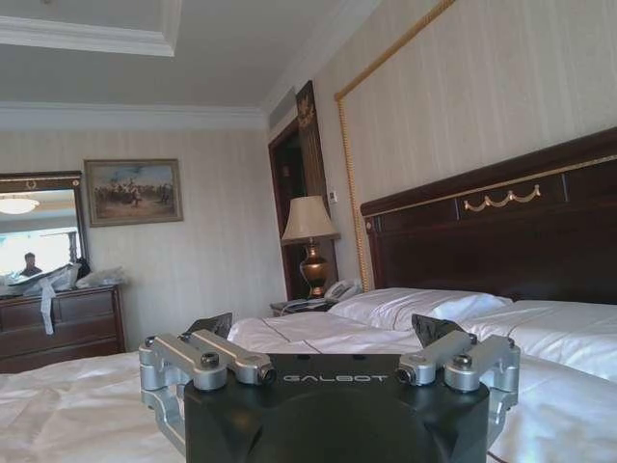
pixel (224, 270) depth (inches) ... 148
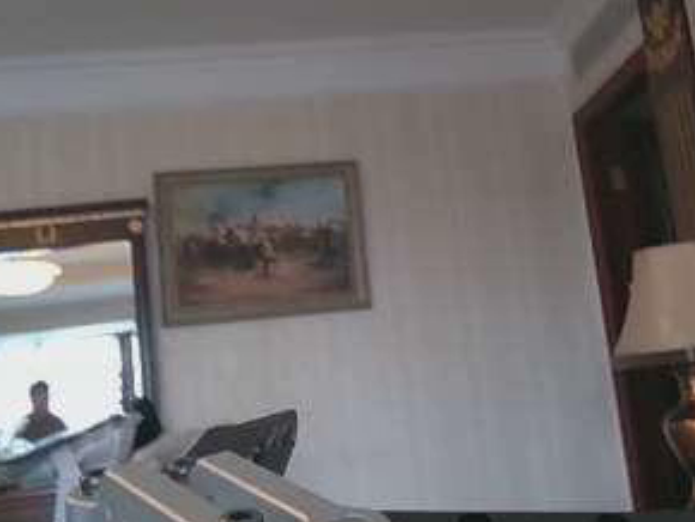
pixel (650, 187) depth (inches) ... 148
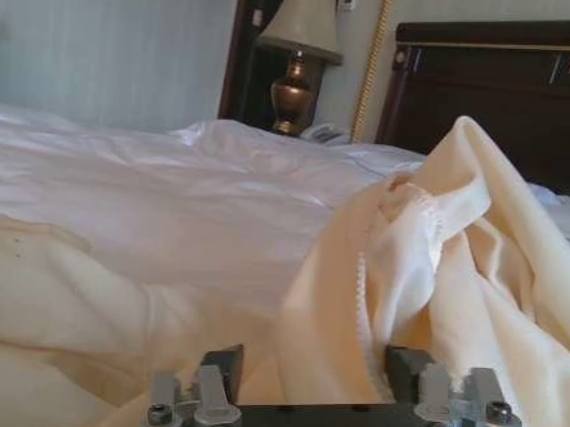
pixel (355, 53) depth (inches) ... 100
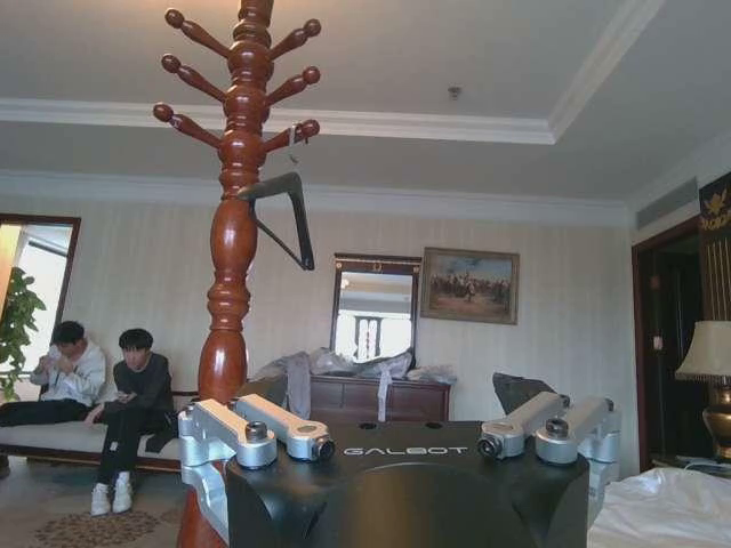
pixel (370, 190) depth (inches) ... 157
